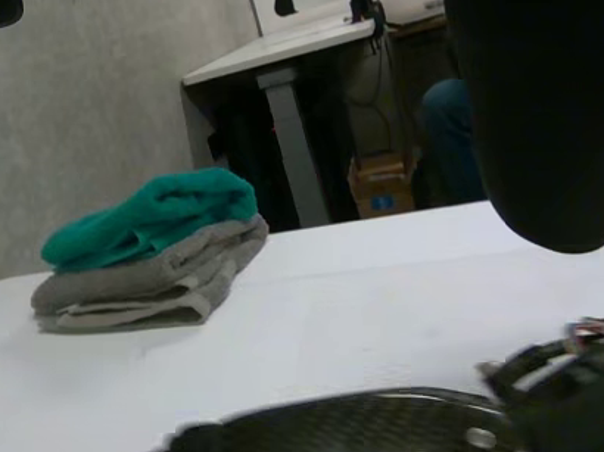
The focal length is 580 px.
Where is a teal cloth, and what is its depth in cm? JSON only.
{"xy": [174, 205], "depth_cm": 59.1}
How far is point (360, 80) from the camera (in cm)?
218.8
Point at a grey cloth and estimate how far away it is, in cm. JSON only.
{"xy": [178, 286], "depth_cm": 57.6}
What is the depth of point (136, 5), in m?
1.585
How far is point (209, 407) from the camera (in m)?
0.437
